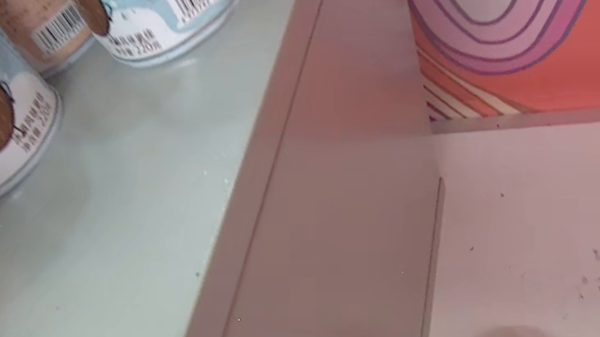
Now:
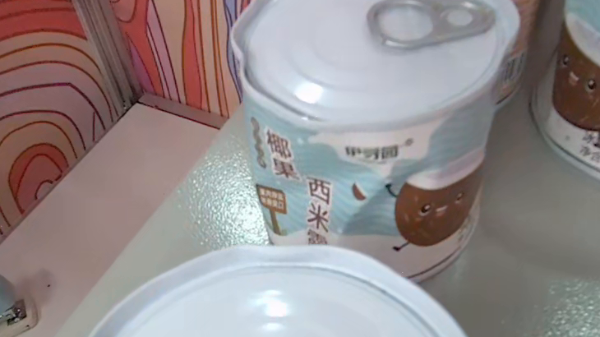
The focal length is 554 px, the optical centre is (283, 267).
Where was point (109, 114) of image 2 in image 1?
hidden
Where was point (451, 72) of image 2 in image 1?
out of view
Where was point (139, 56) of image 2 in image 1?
hidden
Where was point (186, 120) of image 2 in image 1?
hidden
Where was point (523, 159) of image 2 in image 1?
[96, 74]
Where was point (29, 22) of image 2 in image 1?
out of view
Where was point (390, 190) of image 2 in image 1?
out of view
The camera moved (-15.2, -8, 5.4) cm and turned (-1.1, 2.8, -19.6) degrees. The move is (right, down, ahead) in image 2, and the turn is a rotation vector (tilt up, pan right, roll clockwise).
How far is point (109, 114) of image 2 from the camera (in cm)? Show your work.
Match in image 1: hidden, so can't triangulate
Depth by eye ≈ 88.0 cm
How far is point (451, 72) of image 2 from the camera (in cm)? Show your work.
Match in image 1: out of view, so can't triangulate
Depth by eye ≈ 13.5 cm
